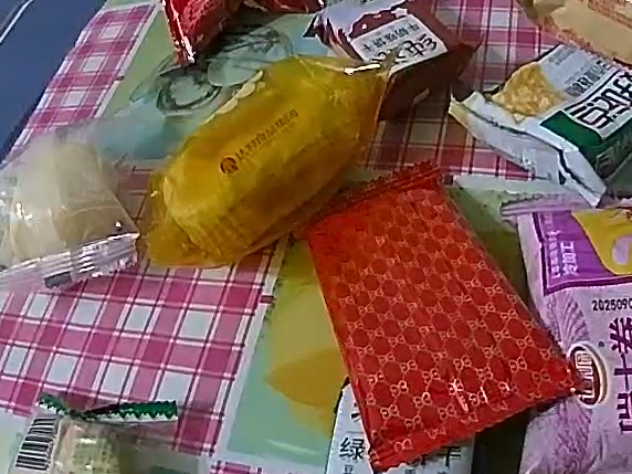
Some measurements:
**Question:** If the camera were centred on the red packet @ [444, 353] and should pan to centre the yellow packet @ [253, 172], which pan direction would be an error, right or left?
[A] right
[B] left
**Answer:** A

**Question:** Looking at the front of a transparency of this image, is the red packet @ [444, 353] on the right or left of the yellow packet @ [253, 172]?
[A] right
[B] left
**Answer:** A

